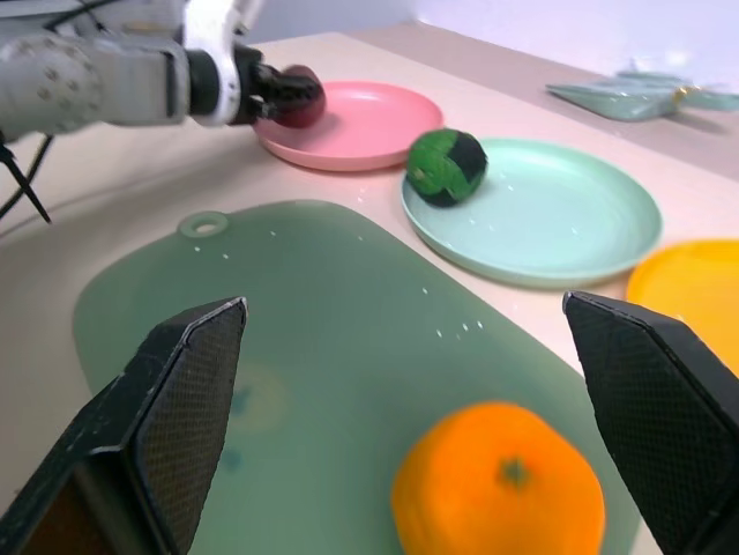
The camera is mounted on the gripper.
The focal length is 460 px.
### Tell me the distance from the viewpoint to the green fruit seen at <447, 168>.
~13.5 inches.

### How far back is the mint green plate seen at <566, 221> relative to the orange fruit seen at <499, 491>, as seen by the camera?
~8.1 inches.

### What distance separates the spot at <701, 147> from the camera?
~18.1 inches.

